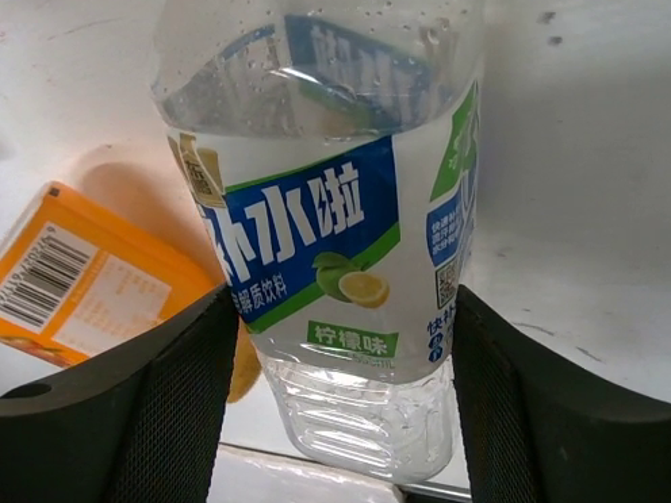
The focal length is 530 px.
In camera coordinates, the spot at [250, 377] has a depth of 25 cm.
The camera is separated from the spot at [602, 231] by 15 cm.
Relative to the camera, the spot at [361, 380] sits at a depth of 15 cm.
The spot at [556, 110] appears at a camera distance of 13 cm.
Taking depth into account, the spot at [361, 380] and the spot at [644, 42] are 11 cm apart.
